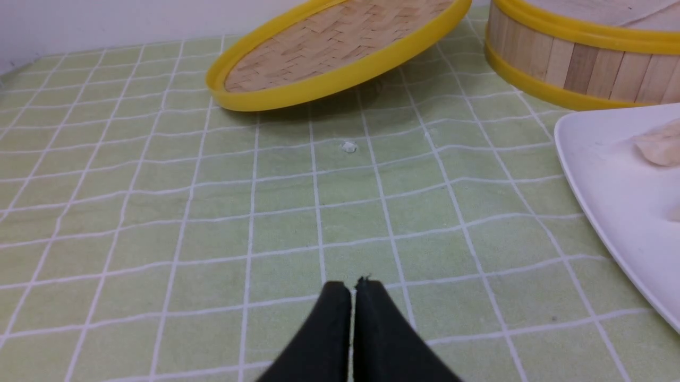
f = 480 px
**What is the direct line distance between the plate at (605, 185) and point (402, 40) in metres? Tell me briefly.**
0.172 meters

**Point (244, 190) from point (330, 83), distance in metres? Tell me briefly.**
Just about 0.104 meters.

**Does the gap between the lens and point (244, 190) exceed 0.7 meters?**
no

**From the viewpoint of this shot, is the plate at (605, 185) under 0.6 meters away?**
yes

**What's the z-distance of point (506, 196) from the camera in metres? Tell me briefly.**
0.336 meters, roughly.

**How far away from the viewer does point (540, 149) sit in metres? Answer in a sentence.**
It's 0.374 meters away.

